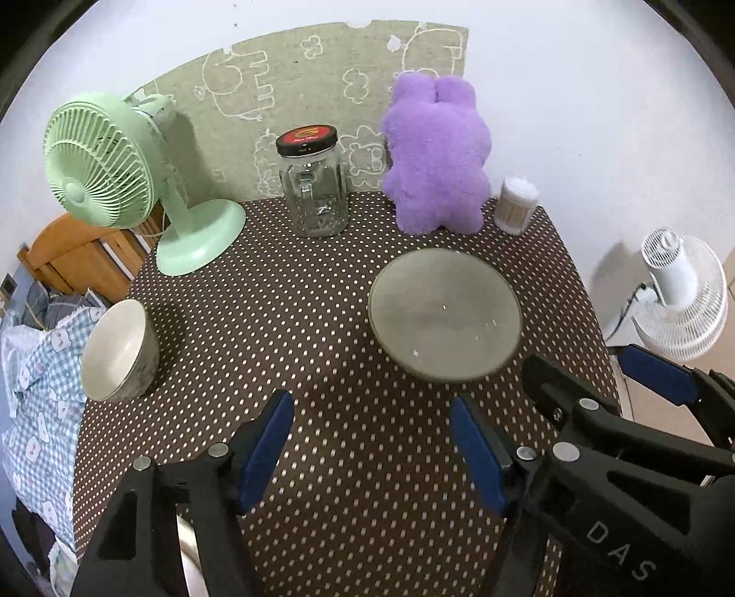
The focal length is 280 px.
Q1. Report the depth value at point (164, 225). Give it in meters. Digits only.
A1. 0.413

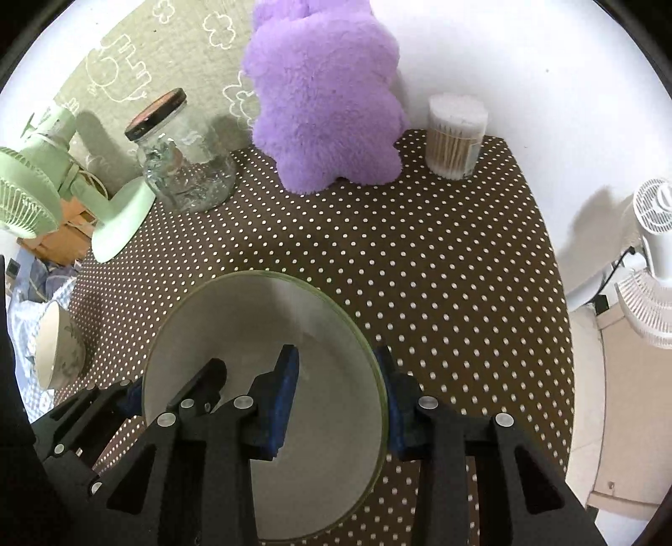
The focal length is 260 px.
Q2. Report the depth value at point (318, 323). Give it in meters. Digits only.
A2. 0.116

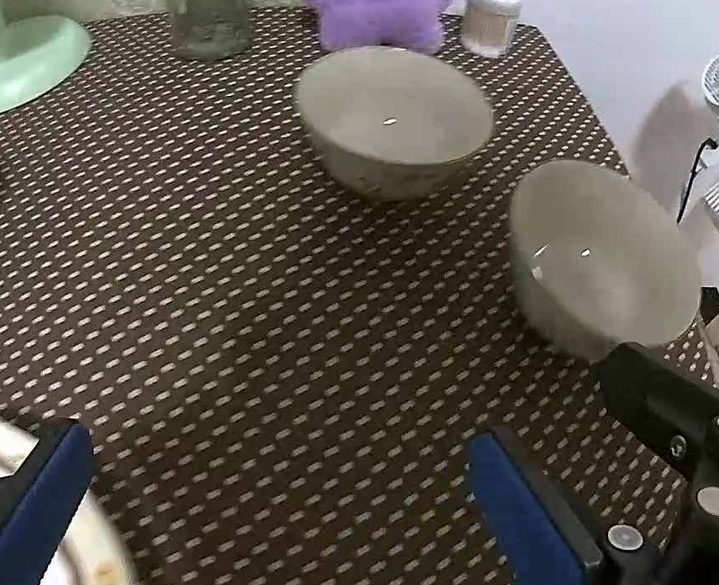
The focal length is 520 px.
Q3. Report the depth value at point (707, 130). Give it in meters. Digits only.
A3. 0.703

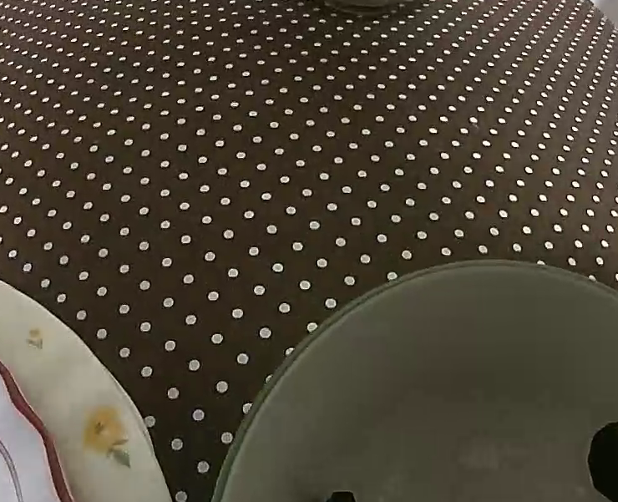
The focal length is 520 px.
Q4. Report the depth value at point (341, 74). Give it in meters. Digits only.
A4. 0.251

